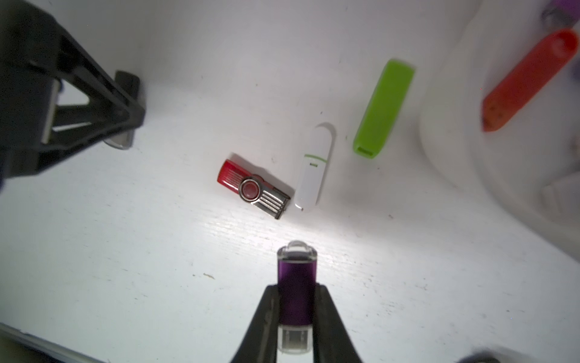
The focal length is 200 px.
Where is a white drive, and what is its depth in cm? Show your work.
Position in the image: (315, 170)
Edge pixels: (301, 163), (326, 169)
Size in pixels = √((326 − 301)² + (169 − 163)²) = 26 px
Actual size ≈ 1.7 cm
Depth = focal length × actual size / size in pixels = 200 × 1.7 / 26 = 13.1 cm
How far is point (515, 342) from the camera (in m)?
0.148
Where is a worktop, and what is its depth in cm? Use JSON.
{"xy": [156, 251], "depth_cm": 16.6}
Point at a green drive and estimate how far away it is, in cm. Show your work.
Position in the image: (382, 107)
Edge pixels: (368, 103), (397, 115)
Size in pixels = √((397 − 368)² + (115 − 103)²) = 31 px
Actual size ≈ 2.0 cm
Depth = focal length × actual size / size in pixels = 200 × 2.0 / 31 = 12.9 cm
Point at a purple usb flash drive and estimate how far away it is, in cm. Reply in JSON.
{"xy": [297, 274], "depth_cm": 8.5}
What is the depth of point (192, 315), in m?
0.171
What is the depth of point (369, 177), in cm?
14.2
